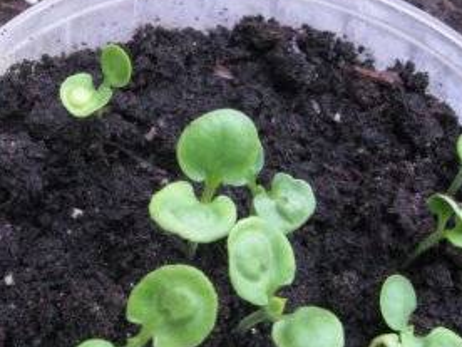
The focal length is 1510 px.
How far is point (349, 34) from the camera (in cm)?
39.5
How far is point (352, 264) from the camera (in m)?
0.361
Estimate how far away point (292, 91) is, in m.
0.385
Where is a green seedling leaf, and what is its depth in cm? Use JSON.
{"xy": [174, 307], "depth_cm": 31.1}
